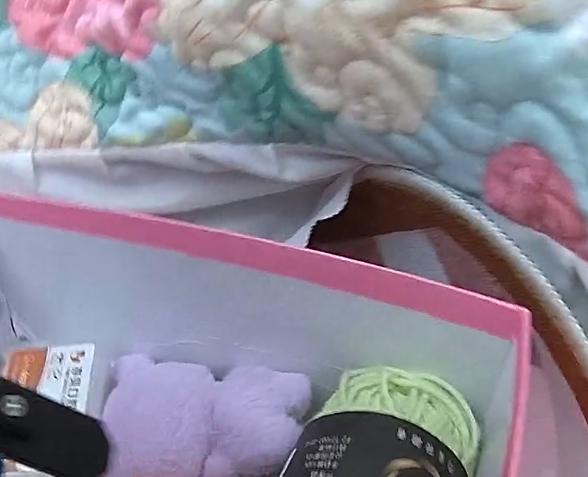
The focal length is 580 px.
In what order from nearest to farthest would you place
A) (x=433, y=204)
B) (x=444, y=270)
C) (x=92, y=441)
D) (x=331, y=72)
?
1. (x=92, y=441)
2. (x=331, y=72)
3. (x=433, y=204)
4. (x=444, y=270)

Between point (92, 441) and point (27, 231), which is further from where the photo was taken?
point (27, 231)

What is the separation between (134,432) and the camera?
0.251m

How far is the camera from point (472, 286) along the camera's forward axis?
256mm

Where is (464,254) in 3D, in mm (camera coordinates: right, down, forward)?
(74, 5, 249)

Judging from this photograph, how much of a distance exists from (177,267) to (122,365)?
0.075 m

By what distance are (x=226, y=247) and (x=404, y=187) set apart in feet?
0.276

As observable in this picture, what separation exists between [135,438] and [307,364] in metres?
0.085

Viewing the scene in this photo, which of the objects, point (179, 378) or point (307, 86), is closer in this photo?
point (307, 86)

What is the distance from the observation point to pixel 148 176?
12.86 inches

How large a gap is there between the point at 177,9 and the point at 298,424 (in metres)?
0.189

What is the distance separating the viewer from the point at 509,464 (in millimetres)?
160

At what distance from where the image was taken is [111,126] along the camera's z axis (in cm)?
30.9

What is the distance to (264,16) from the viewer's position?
21.7cm

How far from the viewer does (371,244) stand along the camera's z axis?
33.2 centimetres

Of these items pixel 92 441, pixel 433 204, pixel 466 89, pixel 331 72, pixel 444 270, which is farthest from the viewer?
pixel 444 270

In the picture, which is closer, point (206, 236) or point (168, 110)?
point (206, 236)

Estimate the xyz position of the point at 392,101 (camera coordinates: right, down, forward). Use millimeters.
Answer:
(37, -52, 216)

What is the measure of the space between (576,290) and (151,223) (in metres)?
0.175

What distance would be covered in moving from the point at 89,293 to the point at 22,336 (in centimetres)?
8.2

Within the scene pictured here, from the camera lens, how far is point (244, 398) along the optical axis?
0.255 meters

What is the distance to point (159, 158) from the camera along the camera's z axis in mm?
315

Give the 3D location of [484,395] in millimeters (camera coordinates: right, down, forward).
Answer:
(79, 60, 226)
